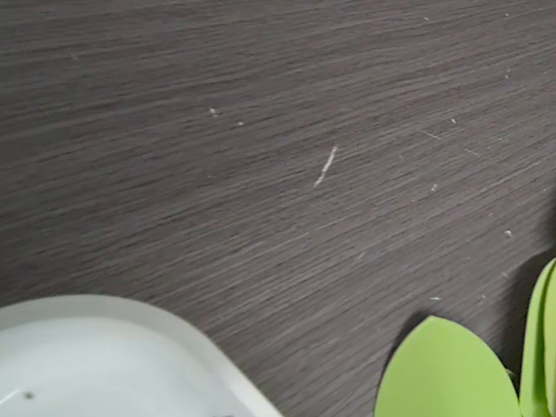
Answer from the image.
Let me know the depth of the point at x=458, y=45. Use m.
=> Around 0.300 m.
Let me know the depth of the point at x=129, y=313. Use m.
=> Around 0.171 m.
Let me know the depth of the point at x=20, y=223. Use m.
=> Around 0.235 m.
